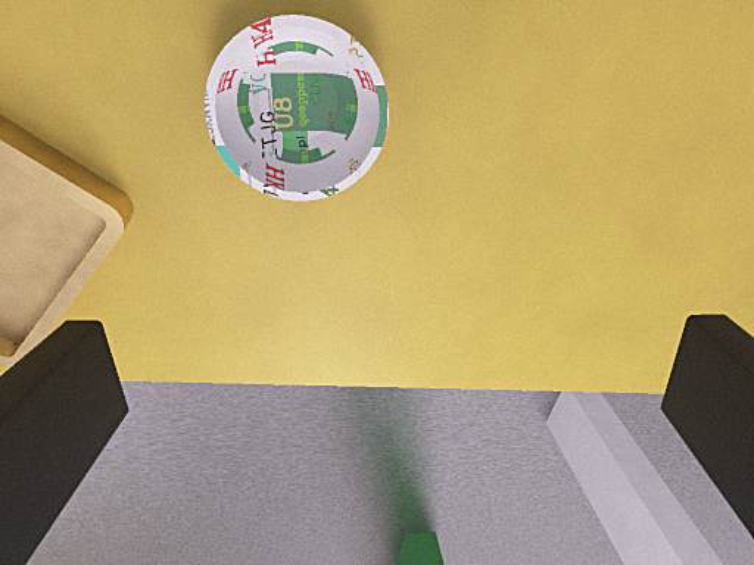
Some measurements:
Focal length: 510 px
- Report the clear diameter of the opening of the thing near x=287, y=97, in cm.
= 8
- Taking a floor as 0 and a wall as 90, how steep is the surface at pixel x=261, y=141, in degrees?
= 48
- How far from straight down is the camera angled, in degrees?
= 34
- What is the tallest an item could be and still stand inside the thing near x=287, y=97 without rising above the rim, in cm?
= 3
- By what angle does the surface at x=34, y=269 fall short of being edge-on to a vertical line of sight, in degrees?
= 90
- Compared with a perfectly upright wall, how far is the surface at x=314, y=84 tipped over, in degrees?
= 90
